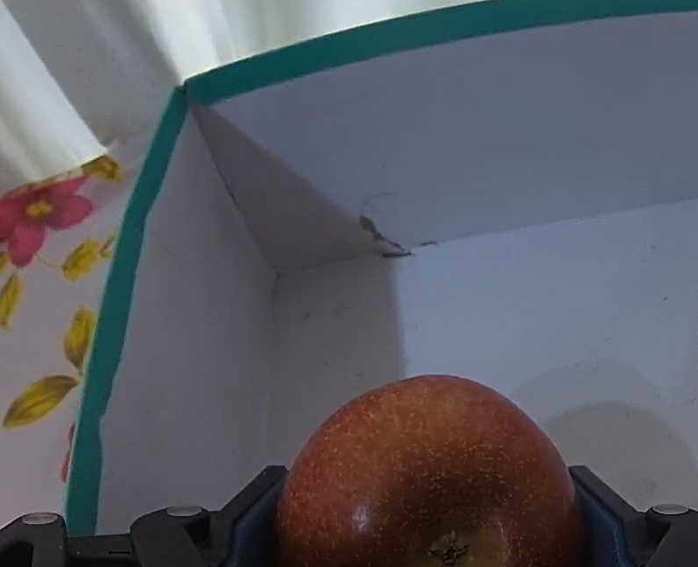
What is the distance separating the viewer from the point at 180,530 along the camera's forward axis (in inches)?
3.69

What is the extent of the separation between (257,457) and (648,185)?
7.52 inches

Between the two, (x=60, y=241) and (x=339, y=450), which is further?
(x=60, y=241)

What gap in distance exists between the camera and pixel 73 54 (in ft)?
1.096

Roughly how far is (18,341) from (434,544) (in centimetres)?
29.7

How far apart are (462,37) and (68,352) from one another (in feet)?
0.761

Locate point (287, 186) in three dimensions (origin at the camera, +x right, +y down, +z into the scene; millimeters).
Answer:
(-24, -38, 255)

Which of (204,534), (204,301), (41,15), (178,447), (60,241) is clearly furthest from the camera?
(60,241)

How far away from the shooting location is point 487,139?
23.8 cm

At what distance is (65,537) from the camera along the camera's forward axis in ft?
0.292

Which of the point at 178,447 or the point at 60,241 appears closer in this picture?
the point at 178,447

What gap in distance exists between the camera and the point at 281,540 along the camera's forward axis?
4.23 inches

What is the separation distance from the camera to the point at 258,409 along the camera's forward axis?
24.2 cm

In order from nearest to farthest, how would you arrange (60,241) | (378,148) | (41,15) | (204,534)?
1. (204,534)
2. (378,148)
3. (41,15)
4. (60,241)

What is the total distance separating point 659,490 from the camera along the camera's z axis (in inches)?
7.46

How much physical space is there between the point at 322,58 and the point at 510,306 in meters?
0.118

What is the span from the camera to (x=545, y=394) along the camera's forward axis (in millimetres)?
224

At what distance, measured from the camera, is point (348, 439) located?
4.26 inches

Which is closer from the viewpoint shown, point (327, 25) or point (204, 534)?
point (204, 534)

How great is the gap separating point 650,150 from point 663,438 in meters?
0.114

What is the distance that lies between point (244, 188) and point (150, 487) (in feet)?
0.440

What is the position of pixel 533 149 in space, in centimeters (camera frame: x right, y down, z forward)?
(7.0, -5.2, 24.2)

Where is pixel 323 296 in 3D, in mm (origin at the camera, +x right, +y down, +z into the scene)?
(-11, 5, 279)
